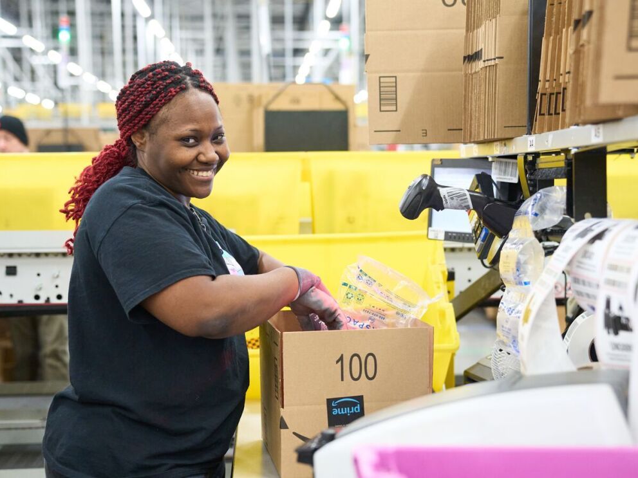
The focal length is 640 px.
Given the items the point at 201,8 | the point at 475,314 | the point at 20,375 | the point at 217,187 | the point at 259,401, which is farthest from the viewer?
the point at 201,8

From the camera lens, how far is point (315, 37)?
12.4 metres

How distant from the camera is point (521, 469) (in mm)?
758

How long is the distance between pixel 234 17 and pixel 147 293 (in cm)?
1526

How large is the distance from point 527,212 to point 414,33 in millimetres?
694

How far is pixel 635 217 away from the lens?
336 cm

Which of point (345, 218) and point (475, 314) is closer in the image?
point (345, 218)

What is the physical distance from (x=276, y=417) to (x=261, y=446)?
27 cm

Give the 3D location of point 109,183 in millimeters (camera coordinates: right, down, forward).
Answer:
(-446, -119, 1364)

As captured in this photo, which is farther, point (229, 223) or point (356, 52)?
point (356, 52)

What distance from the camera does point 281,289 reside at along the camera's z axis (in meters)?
1.35

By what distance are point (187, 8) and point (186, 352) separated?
15930mm

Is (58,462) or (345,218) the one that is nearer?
(58,462)

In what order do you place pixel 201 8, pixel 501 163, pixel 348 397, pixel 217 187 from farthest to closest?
pixel 201 8
pixel 217 187
pixel 501 163
pixel 348 397

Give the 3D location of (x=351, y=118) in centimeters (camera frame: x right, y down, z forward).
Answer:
(21, -79, 420)

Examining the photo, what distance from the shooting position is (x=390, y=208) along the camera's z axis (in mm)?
3345

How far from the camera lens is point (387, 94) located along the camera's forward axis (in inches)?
71.1

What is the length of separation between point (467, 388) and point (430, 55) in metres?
1.15

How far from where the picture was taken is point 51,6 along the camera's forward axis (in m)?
14.7

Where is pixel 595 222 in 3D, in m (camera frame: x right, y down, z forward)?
(0.43, -0.03, 1.00)

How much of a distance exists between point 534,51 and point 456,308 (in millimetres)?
1351

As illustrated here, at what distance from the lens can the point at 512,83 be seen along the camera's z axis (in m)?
1.48

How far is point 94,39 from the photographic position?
17347mm
